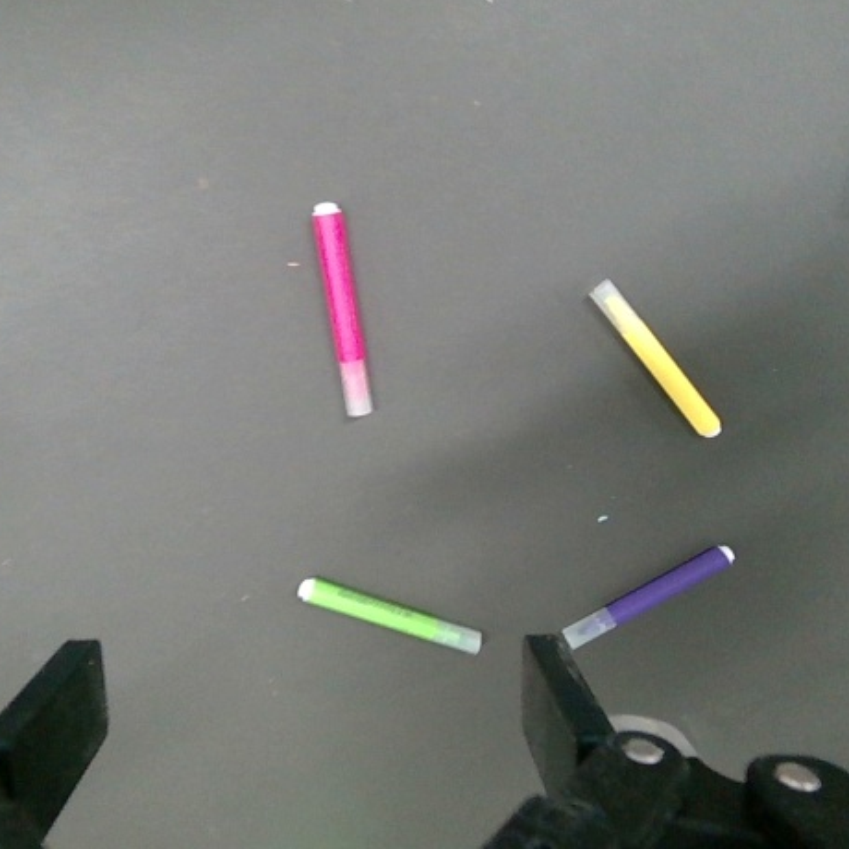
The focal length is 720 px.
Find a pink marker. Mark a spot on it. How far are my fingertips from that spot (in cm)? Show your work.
Where the fingertips would meet: at (317, 684), depth ≈ 16.4 cm
Pink marker: at (329, 220), depth ≈ 43.6 cm
Forward = object depth − fingertip depth = 43.6 − 16.4 = 27.2 cm
Right of the fingertips ≈ -1.0 cm
Down from the fingertips ≈ -18.0 cm
Total distance = √(forward² + right² + down²) = √(27.2² + (-1.0)² + (-18.0)²) = 32.6 cm
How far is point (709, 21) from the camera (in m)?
0.437
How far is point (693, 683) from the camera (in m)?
0.534
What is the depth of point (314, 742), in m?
0.518
